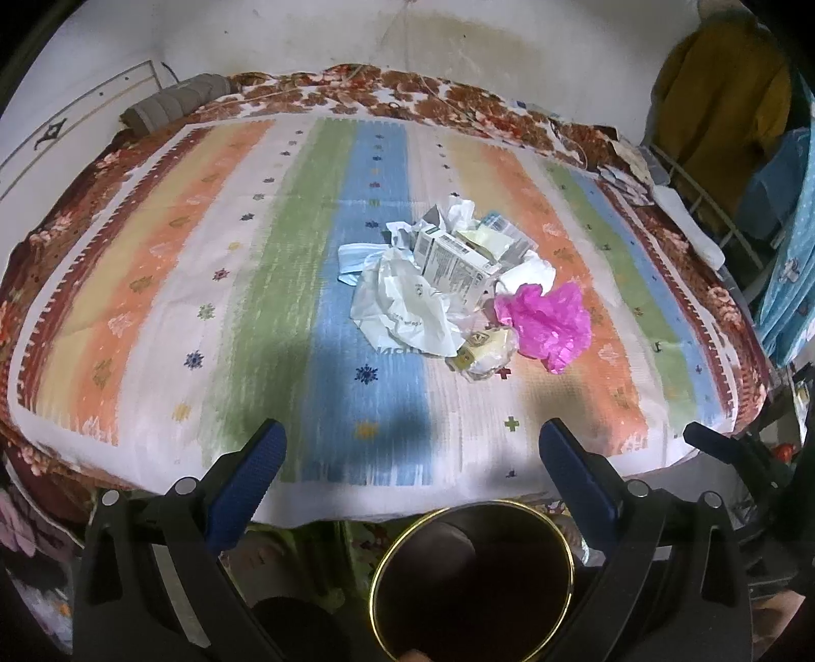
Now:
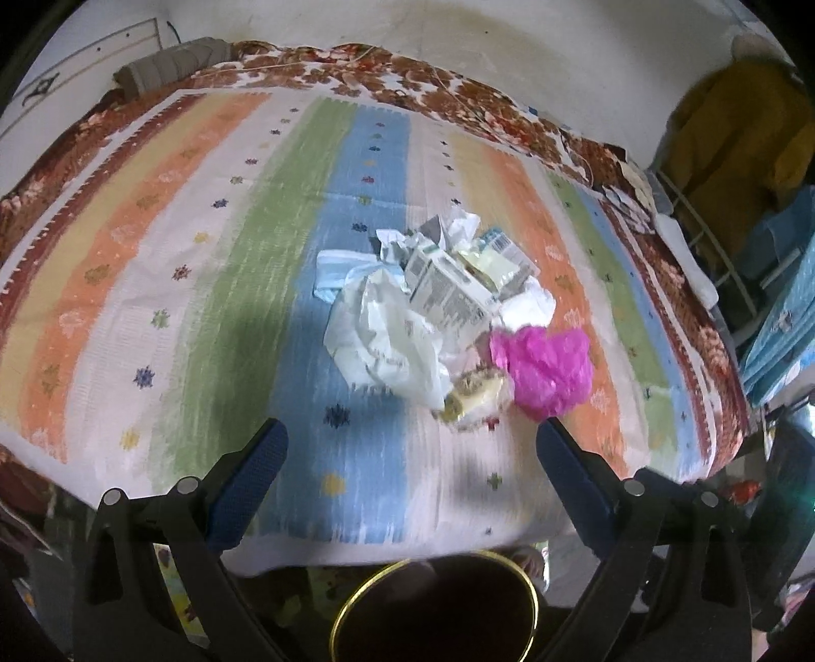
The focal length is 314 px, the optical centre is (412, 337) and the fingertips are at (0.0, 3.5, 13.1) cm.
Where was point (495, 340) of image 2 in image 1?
[499, 302]
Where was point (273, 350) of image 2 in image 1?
[307, 327]
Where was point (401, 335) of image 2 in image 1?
[413, 298]
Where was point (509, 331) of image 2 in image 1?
[511, 294]
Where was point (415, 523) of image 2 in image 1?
[442, 464]
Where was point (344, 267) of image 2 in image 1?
[362, 255]
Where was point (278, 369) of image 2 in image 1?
[312, 342]
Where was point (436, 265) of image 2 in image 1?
[438, 242]
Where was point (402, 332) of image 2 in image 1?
[414, 295]
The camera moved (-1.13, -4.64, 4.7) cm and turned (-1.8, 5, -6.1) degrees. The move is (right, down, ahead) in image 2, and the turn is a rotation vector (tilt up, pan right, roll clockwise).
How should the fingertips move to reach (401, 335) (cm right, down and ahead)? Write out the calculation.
Same point in image 1: (413, 298)
Lens distortion: small
Corrected for the turn = (413, 298) rotated by (1.8, -5, 6.1) degrees = (390, 287)
Parallax in y = 287 − 335 = -48 px
Pixels from centre = 287 − 337 = -50 px
Depth = (focal length × move down − pixels from centre × move ahead) ÷ parallax = (314 × (-4.64) − (-50) × 4.7) ÷ (-48) = (-1456.96 − (-235)) ÷ (-48) = -1221.96 ÷ (-48) = 25.5 cm
Right of the camera = (x − centre x) × depth ÷ focal length = (401 − 412) × 25.5 ÷ 314 = -0.9 cm
Down from the camera = (y − centre y) × depth ÷ focal length = (335 − 337) × 25.5 ÷ 314 = -0.2 cm
From the fingertips = (right, down, depth) − fingertips = (-0.9, -0.2, 25.5) − (0.0, 3.5, 13.1) = (-0.9, -3.7, 12.4) cm
Between the fingers? no
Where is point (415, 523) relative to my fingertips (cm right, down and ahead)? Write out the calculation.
Same point in image 1: (442, 464)
Lens distortion: too large to triangulate
Depth by eye ≈ 22.8 cm
Right of the camera ≈ 0.3 cm
Down from the camera ≈ 15.5 cm
From the fingertips = (right, down, depth) − fingertips = (0.3, 15.5, 22.8) − (0.0, 3.5, 13.1) = (0.3, 12.0, 9.7) cm
Between the fingers? no
